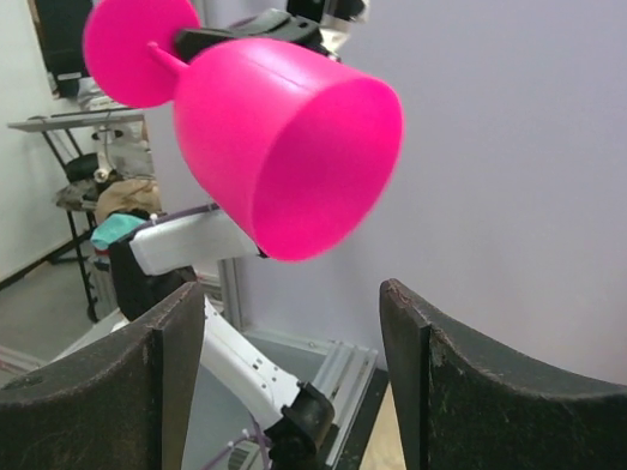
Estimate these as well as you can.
Given the point at (452, 349) and the point at (270, 270), return the one farther from the camera.
A: the point at (452, 349)
B: the point at (270, 270)
-> B
Given the point at (458, 110) and the point at (192, 52), return the one farther from the camera.
A: the point at (192, 52)
B: the point at (458, 110)
-> B
Given the point at (119, 203) and the point at (283, 233), return the one farther from the camera.
A: the point at (119, 203)
B: the point at (283, 233)
-> A
What's the camera depth reading for the point at (19, 182)?
A: 57.7 centimetres
B: 123.9 centimetres
C: 571.2 centimetres
D: 266.0 centimetres
-> D
I want to know how far the point at (119, 203) is from the point at (192, 52).
A: 76.2 centimetres
B: 132.1 centimetres
-> B
If you stretched a string from the point at (452, 349) straight to the point at (270, 270), how long would it be?
A: 83.1 centimetres
B: 180.8 centimetres
C: 393.1 centimetres
-> A
How far apart are the point at (458, 110) and the point at (19, 182) in real space, point to point?
A: 191.4 centimetres
B: 277.0 centimetres
C: 132.3 centimetres
D: 400.9 centimetres
-> B
